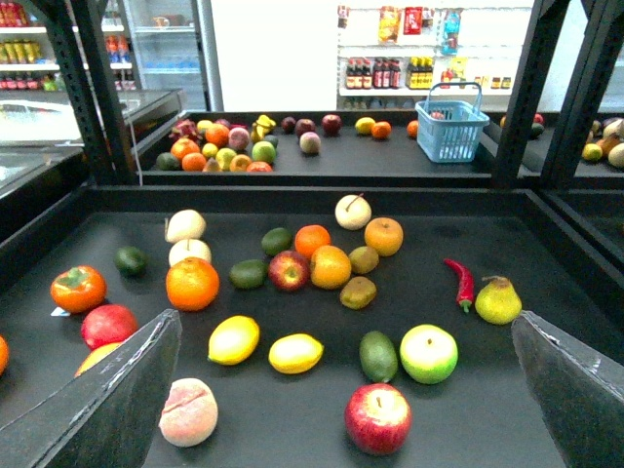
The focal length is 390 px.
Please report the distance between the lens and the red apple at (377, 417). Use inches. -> 18 in.
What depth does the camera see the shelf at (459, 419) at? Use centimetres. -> It's 53 cm away.
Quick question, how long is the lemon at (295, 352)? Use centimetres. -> Maybe 8 cm.
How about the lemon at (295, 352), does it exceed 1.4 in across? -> yes
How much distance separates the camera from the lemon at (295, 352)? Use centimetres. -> That's 59 cm.
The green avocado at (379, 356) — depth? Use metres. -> Maybe 0.57 m.
